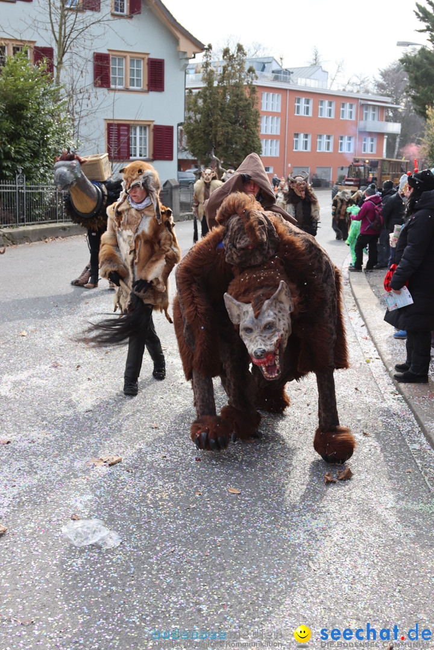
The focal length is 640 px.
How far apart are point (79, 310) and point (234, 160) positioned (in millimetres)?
32290

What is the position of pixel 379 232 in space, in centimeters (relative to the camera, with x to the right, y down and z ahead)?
(343, -196, 1345)

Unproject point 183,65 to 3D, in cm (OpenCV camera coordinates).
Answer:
(-164, -1270, 3116)

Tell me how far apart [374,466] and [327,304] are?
1.19 meters

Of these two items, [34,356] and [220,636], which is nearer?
[220,636]

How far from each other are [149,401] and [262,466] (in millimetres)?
1595

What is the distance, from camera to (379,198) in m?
13.7

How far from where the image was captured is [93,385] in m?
5.96

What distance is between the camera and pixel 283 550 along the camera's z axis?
10.7 ft

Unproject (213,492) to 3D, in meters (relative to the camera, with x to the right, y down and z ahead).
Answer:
(-0.02, 1.03, 3.90)

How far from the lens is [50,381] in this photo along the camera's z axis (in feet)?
19.6

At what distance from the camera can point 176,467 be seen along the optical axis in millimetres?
4246

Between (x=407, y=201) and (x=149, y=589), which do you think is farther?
(x=407, y=201)

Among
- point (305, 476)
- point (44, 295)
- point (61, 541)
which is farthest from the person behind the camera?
point (44, 295)

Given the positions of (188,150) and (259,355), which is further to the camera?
(188,150)

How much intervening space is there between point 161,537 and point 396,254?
4109mm

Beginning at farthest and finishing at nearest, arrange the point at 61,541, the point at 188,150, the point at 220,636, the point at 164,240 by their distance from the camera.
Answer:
the point at 188,150, the point at 164,240, the point at 61,541, the point at 220,636

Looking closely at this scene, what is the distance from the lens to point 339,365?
14.2 feet

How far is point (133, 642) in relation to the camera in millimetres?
2582

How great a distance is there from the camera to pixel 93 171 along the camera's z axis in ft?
31.7

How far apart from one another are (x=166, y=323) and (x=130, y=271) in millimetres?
2954

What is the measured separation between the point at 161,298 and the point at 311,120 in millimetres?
54296

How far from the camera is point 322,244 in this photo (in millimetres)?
18797
